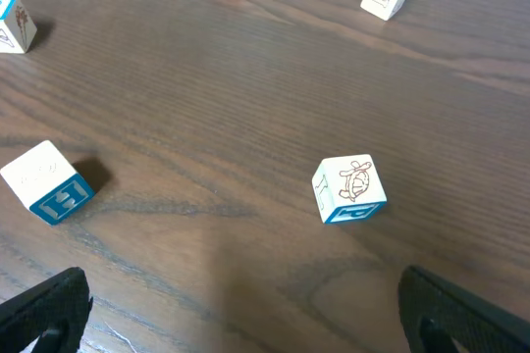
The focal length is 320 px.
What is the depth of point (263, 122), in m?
0.23
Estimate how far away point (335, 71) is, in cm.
25.4
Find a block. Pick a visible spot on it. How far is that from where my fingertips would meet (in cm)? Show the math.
Where the fingertips would meet: pixel (237, 292), depth ≈ 9.5 cm
Block: pixel (50, 187), depth ≈ 16.7 cm
Forward = object depth - fingertip depth = 16.7 - 9.5 = 7.2 cm
Right of the fingertips ≈ -9.9 cm
Down from the fingertips ≈ -2.8 cm
Total distance = √(forward² + right² + down²) = √(7.2² + (-9.9)² + (-2.8)²) = 12.6 cm
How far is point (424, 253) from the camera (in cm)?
18.9
